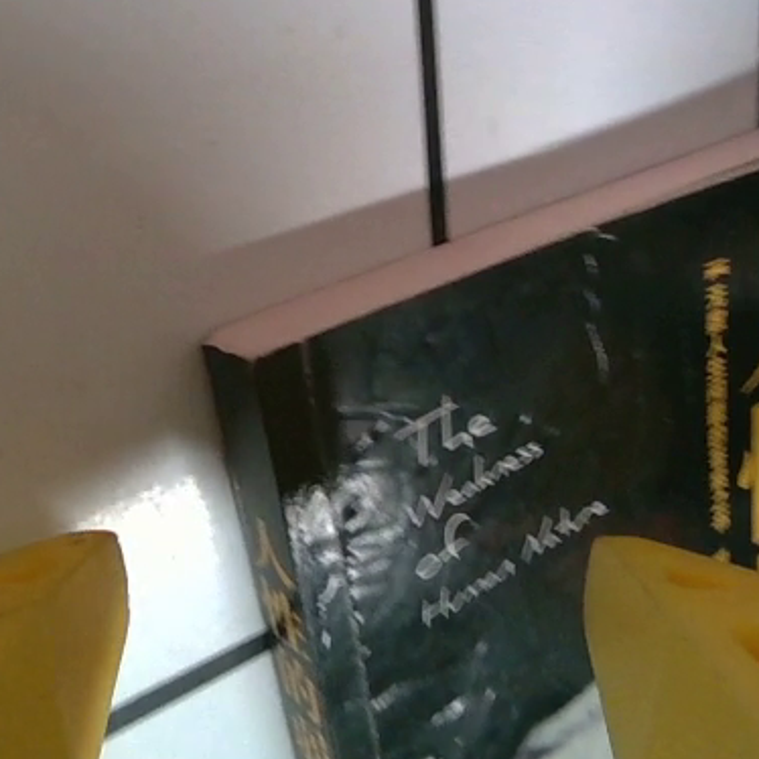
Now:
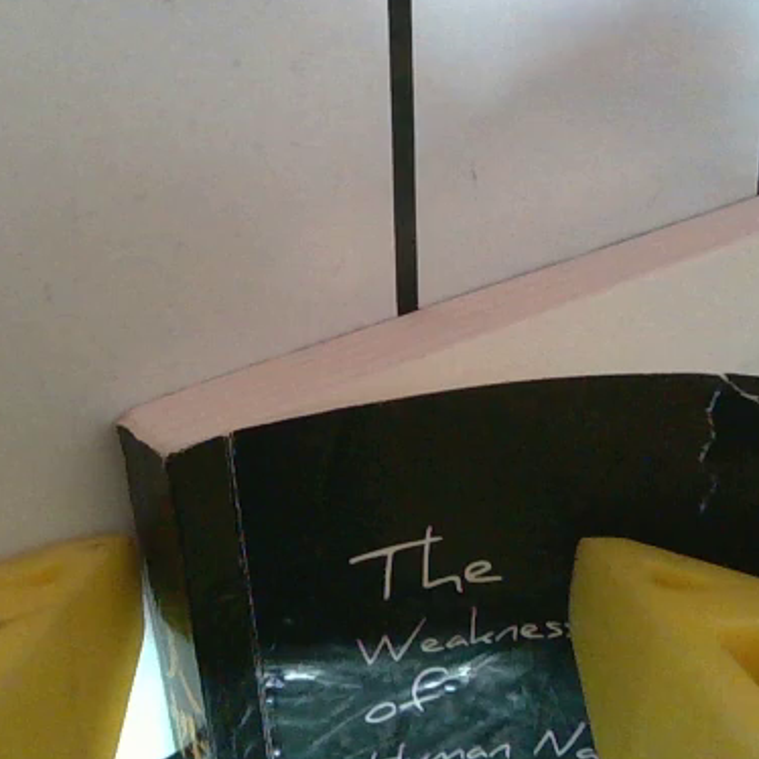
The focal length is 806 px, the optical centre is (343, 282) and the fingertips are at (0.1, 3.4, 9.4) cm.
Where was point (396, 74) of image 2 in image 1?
[423, 38]
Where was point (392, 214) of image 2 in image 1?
[423, 161]
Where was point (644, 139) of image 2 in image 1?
[649, 93]
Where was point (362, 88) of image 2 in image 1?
[393, 50]
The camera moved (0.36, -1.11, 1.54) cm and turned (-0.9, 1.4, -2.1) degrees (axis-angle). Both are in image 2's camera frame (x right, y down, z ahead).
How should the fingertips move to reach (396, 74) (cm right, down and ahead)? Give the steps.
Same point in image 1: (423, 38)
Lens distortion: small
With the camera's turn undone = (423, 38) rotated by (0.9, -1.4, 2.1) degrees = (413, 27)
Disparity in y = 27 − 74 = -47 px
Pixels from centre = 27 − 282 = -255 px
Depth = (focal length × move down − pixels from centre × move ahead) / disparity = (806 × (-1.11) − (-255) × 1.54) / (-47) = (-894.66 − (-392.7)) / (-47) = -501.96 / (-47) = 10.7 cm
Right of the camera = (x − centre x) × depth / focal length = (396 − 343) × 10.7 / 806 = 0.7 cm
Down from the camera = (y − centre y) × depth / focal length = (74 − 282) × 10.7 / 806 = -2.8 cm
From the fingertips = (right, down, depth) − fingertips = (0.7, -2.8, 10.7) − (0.1, 3.4, 9.4) = (0.6, -6.2, 1.3) cm
Would closing now pinch that exact spot? no
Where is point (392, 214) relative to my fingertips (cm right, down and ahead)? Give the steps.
Same point in image 1: (423, 161)
Lens distortion: small
With the camera's turn undone = (423, 161) rotated by (0.9, -1.4, 2.1) degrees = (408, 151)
Disparity in y = 151 − 214 = -63 px
Pixels from centre = 151 − 282 = -131 px
Depth = (focal length × move down − pixels from centre × move ahead) / disparity = (806 × (-1.11) − (-131) × 1.54) / (-63) = (-894.66 − (-201.74)) / (-63) = -692.92 / (-63) = 11.0 cm
Right of the camera = (x − centre x) × depth / focal length = (392 − 343) × 11.0 / 806 = 0.7 cm
Down from the camera = (y − centre y) × depth / focal length = (214 − 282) × 11.0 / 806 = -0.9 cm
From the fingertips = (right, down, depth) − fingertips = (0.7, -0.9, 11.0) − (0.1, 3.4, 9.4) = (0.6, -4.3, 1.6) cm
Would closing now pinch that exact spot? no
